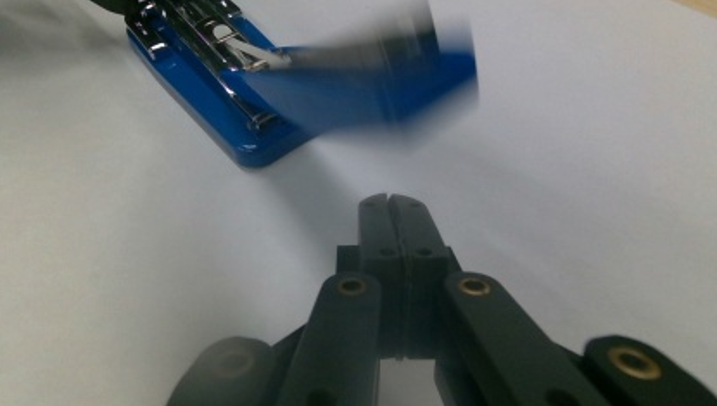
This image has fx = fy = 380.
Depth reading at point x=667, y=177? I'd say 0.156 meters.
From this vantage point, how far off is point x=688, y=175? Around 0.156 meters.
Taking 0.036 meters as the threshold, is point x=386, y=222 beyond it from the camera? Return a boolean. True
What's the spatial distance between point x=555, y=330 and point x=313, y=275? About 0.084 meters, straight-line.
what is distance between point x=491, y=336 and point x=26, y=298 Around 0.159 meters, point to point.
